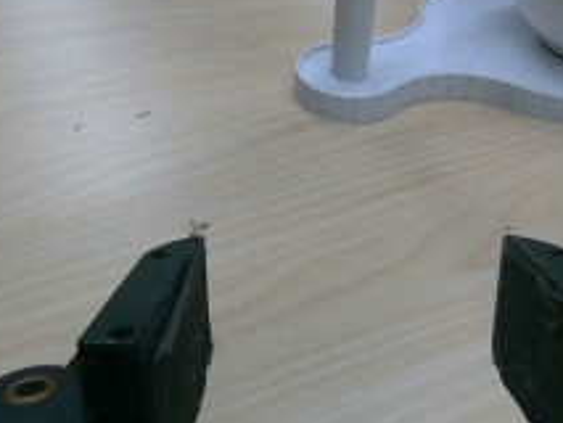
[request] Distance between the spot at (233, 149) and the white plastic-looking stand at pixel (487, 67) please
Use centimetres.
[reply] 15.2 cm.
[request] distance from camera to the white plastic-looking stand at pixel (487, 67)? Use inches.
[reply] 12.6 in.
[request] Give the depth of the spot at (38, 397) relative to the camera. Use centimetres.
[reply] 6.6 cm.
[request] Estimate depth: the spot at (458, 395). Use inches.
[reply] 7.5 in.
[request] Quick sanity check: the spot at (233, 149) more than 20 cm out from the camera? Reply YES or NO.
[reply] YES.
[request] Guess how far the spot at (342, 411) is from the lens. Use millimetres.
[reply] 187 mm.
